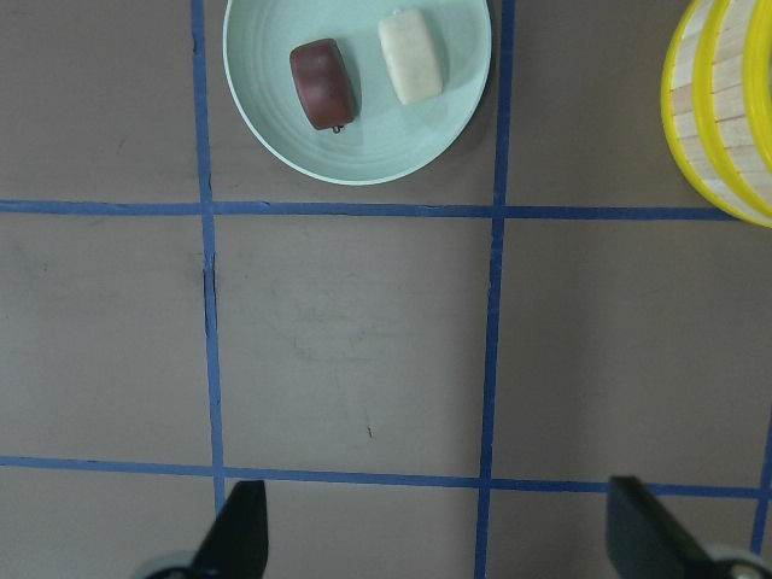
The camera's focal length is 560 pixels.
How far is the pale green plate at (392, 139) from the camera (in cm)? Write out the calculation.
True size ≈ 18.7 cm
Opposite edges: (232, 92), (481, 92)
Size in the image = 481 - 232 = 249 px
Depth = focal length * true size / size in the image = 560 * 18.7 / 249 = 42.1 cm
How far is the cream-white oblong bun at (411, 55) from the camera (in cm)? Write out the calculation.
True size ≈ 4.0 cm
Opposite edges: (386, 63), (435, 49)
Size in the image = sqrt((435 - 386)^2 + (63 - 49)^2) = 51 px
Depth = focal length * true size / size in the image = 560 * 4.0 / 51 = 43.9 cm
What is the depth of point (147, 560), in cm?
53.2
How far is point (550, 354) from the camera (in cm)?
46.8
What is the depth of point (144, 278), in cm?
47.9
